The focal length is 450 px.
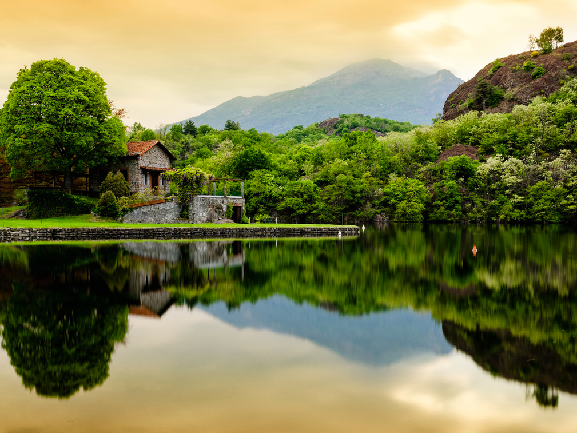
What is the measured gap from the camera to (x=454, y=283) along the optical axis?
17.1m

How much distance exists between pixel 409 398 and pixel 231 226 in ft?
123

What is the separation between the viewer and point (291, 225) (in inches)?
1890

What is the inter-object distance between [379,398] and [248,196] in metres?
57.8

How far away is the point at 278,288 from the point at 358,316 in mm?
4686

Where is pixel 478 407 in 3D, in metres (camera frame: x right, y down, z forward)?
(3.04, 3.05, 7.00)

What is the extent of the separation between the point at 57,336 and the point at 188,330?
9.58 feet

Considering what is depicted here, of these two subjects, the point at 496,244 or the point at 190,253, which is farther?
the point at 496,244

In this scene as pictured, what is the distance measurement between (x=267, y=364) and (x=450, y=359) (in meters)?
3.79

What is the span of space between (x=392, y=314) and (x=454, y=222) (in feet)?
216

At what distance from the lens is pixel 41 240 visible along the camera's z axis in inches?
1403

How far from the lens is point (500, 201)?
71.1 metres

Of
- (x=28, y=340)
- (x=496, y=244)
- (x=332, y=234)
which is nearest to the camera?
(x=28, y=340)

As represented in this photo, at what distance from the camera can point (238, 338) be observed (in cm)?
1084

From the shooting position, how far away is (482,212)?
235ft

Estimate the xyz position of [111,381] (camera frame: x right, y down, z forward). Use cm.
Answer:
(-311, 291, 806)

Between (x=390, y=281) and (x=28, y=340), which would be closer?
(x=28, y=340)

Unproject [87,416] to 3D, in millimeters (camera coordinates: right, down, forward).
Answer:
(-2951, 2942, 6724)

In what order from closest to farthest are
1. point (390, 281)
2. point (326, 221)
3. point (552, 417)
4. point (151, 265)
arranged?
point (552, 417) < point (390, 281) < point (151, 265) < point (326, 221)

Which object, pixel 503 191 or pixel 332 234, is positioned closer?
pixel 332 234

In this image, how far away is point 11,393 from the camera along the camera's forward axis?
24.6 ft

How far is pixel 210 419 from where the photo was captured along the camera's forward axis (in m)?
6.65

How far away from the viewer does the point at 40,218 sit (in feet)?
152
